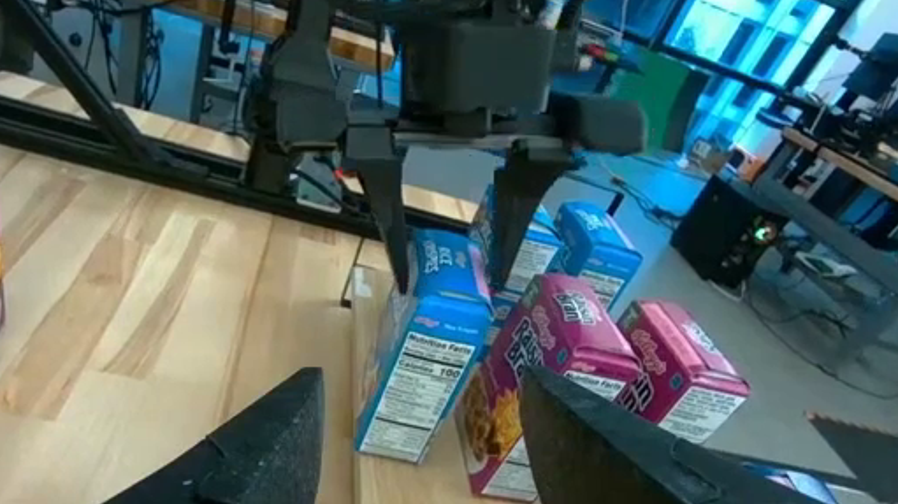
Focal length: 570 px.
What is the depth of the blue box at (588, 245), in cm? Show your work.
True size: about 7.4 cm
Opposite edges: (556, 219), (630, 278)
Apparent size = sqrt((630 - 556)^2 + (278 - 219)^2) = 95 px
Depth = focal length * true size / apparent size = 570 * 7.4 / 95 = 44.4 cm
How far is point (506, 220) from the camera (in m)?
0.30
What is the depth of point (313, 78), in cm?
54.9
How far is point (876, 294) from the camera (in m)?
2.83
